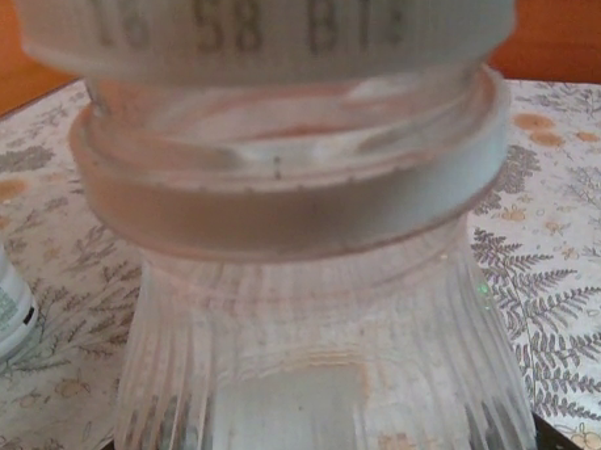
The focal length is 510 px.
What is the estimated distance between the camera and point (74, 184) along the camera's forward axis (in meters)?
0.445

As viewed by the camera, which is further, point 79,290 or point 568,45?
point 568,45

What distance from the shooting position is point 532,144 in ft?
1.476

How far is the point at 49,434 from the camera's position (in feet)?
0.785

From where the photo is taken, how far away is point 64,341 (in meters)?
0.289

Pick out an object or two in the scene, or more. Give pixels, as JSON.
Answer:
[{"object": "short clear bottle", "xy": [331, 429]}]

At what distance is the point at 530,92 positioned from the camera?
556 millimetres

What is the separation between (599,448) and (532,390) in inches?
1.45

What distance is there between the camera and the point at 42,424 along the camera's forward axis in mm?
244

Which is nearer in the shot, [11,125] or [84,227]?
[84,227]

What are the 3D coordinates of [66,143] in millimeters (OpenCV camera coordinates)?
(-229, -79, 517)

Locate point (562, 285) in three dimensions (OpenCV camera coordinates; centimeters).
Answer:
(15.7, 3.6, 29.5)

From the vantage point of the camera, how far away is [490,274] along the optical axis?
308 millimetres

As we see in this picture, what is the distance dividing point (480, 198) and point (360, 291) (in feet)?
0.678

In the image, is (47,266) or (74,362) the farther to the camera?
(47,266)

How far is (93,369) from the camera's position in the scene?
0.888ft

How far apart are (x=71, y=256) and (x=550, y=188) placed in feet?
1.163

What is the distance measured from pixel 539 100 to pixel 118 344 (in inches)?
18.87
